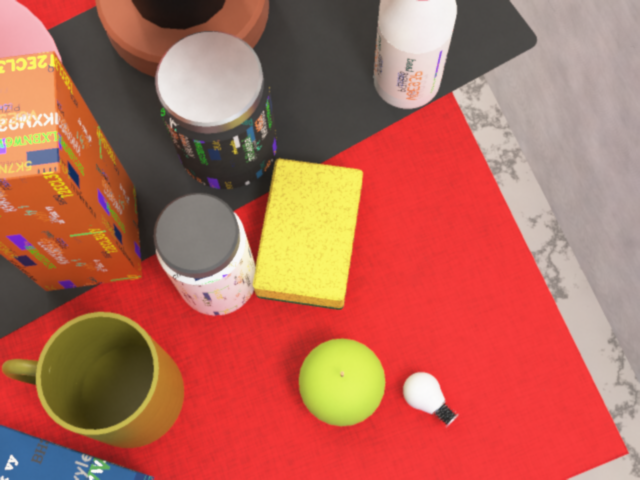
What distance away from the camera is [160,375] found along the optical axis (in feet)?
1.843

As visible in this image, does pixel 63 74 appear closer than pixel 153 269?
Yes

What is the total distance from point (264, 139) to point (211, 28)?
0.390 ft

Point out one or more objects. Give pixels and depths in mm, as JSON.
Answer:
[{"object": "sponge", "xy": [308, 234], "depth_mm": 650}, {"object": "bulb", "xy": [427, 396], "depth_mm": 620}]

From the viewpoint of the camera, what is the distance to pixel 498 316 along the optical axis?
663 millimetres

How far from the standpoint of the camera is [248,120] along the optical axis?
60.7 centimetres

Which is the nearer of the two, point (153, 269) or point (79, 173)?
point (79, 173)

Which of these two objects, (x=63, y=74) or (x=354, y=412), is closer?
(x=63, y=74)

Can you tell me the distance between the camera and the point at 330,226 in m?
0.652

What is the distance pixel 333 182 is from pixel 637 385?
0.921 meters

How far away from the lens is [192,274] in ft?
1.845

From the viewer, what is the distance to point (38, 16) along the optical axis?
75.1 cm

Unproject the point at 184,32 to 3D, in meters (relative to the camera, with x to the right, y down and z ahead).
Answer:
(-0.108, -0.166, 0.702)

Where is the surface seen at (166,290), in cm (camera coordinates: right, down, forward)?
(-11.8, 3.9, 67.4)

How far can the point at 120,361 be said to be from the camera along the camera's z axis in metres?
0.653

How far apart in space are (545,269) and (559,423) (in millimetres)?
843

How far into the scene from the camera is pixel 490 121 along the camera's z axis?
153.7cm

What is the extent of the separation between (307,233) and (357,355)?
0.103 meters
